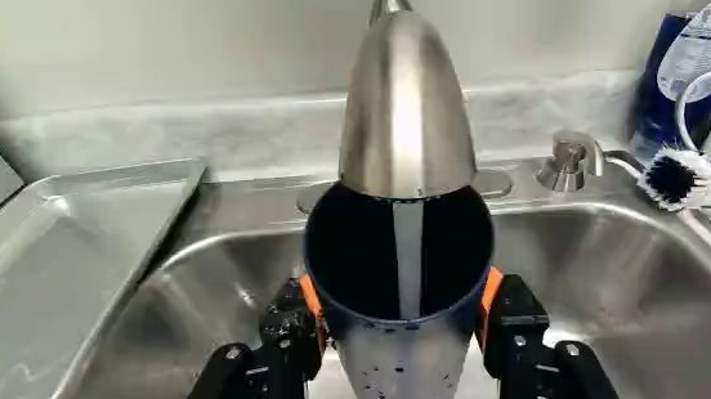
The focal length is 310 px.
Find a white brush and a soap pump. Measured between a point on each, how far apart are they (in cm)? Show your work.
White brush: pixel (696, 180), depth: about 31.1 cm
Soap pump: pixel (568, 160), depth: about 35.6 cm
Difference in the image plane: about 11.0 cm
Depth difference = 35.6 - 31.1 = 4.5 cm
Straight-line distance = sqrt(difference in the image plane^2 + depth difference^2) = sqrt(11.0^2 + 4.5^2) = 11.9 cm
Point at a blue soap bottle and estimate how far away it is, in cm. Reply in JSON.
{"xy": [698, 48], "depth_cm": 32.5}
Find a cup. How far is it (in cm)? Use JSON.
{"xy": [401, 377], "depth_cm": 12.2}
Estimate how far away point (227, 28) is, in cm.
34.9
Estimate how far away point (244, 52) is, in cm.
36.6
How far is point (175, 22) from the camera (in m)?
0.341
